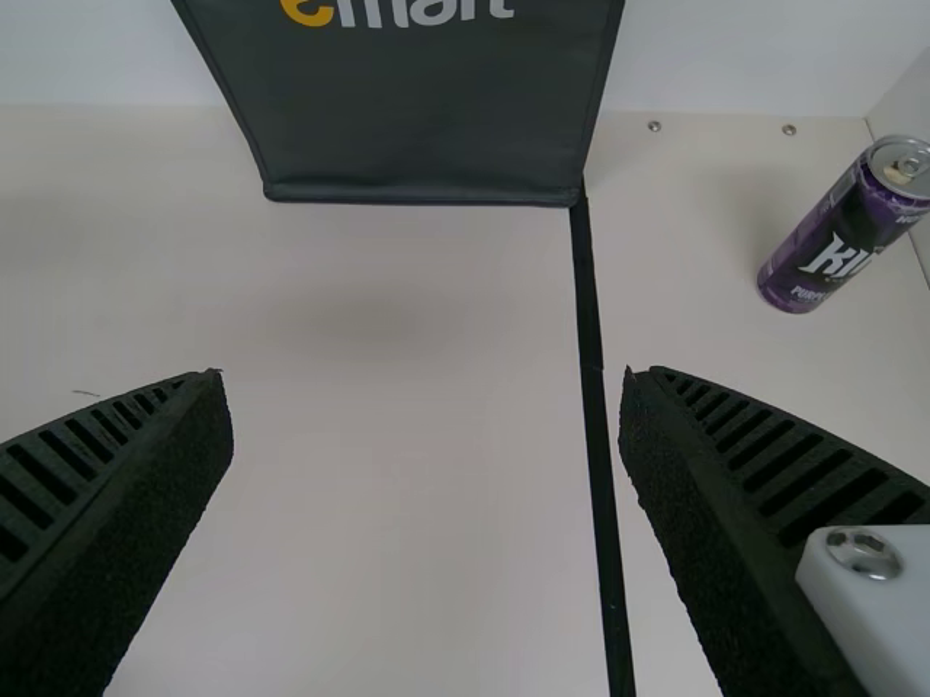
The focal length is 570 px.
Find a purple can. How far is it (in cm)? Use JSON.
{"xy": [843, 231], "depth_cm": 40.1}
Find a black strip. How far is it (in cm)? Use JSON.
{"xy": [593, 347], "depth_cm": 47.8}
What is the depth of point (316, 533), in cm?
41.2
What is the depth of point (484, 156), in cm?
49.2
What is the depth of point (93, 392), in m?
0.455
